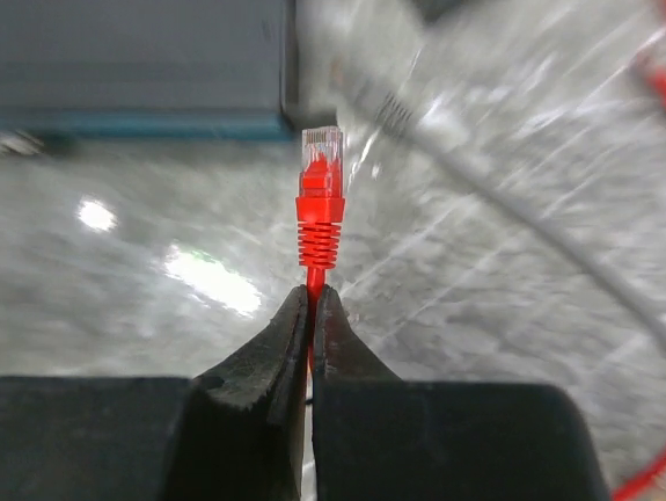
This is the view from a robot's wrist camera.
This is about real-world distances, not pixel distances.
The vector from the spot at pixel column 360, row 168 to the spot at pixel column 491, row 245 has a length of 7.0 cm.
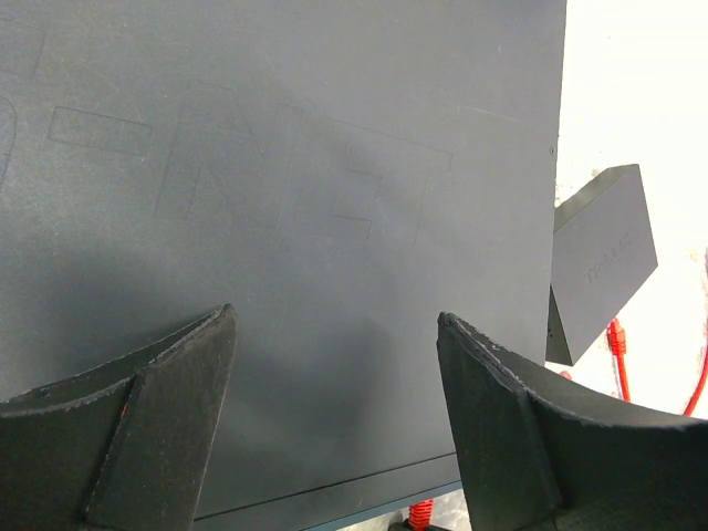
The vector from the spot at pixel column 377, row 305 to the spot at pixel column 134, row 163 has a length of 10.9 cm.
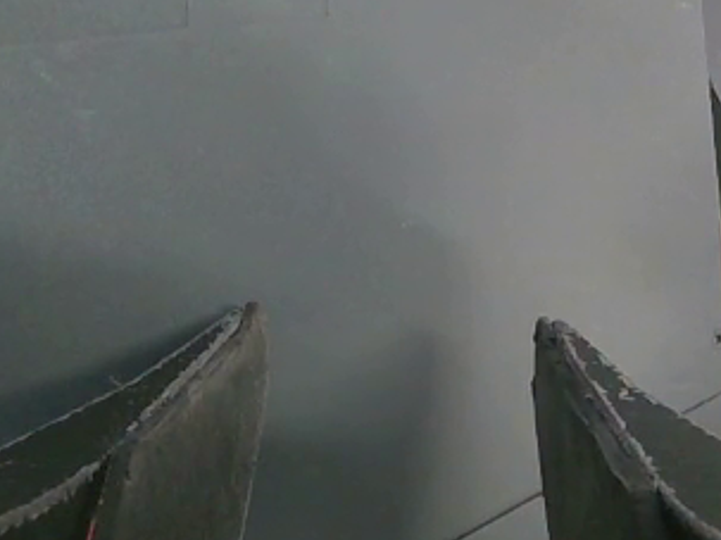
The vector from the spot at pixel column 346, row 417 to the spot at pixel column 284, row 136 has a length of 5.1 cm.
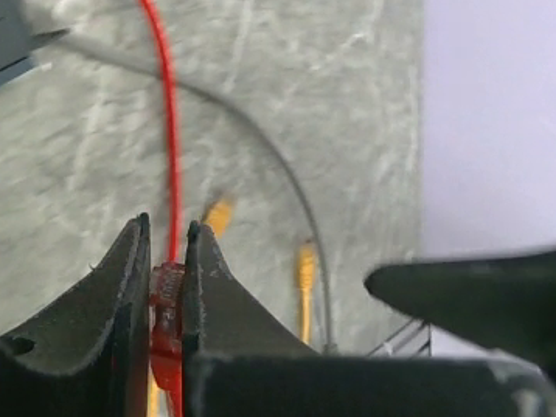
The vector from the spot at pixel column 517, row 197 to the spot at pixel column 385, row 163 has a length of 19.0 cm.
